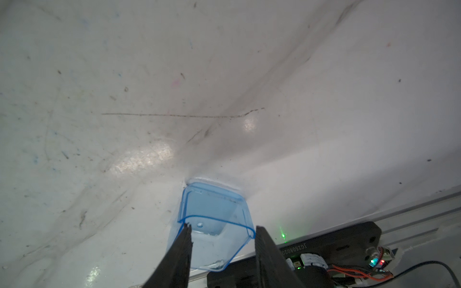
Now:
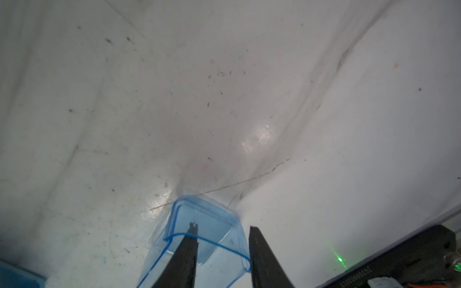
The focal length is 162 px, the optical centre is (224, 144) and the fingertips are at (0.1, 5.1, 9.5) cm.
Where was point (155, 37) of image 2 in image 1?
out of view
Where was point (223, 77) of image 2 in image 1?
out of view
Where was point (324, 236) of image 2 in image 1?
[274, 204]
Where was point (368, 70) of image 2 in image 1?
[363, 39]
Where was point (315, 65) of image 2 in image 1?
[317, 9]
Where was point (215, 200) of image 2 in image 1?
[178, 127]
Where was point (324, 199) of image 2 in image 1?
[285, 165]
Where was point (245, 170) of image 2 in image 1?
[218, 103]
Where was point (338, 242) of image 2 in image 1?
[286, 213]
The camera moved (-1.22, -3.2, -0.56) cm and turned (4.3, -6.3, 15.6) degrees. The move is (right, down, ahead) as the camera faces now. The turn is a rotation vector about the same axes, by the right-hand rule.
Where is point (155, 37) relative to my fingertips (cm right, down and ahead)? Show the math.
Same point in image 1: out of view, so can't triangulate
Depth by eye ~ 7.9 cm
Right of the camera ~ -3.4 cm
Down from the camera ~ -4.9 cm
Offset = (right, down, depth) - fingertips = (-3.4, -4.9, 7.9) - (0.1, 5.1, 9.5) = (-3.5, -10.0, -1.6) cm
Between the fingers? no
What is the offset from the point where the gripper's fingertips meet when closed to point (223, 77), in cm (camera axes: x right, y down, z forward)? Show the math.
Same point in image 1: out of view, so can't triangulate
Depth by eye ~ 8.9 cm
Right of the camera ~ -0.1 cm
Down from the camera ~ -3.4 cm
Offset = (right, down, depth) - fingertips = (-0.1, -3.4, 8.9) - (0.1, 5.1, 9.5) = (-0.2, -8.5, -0.6) cm
Between the fingers? no
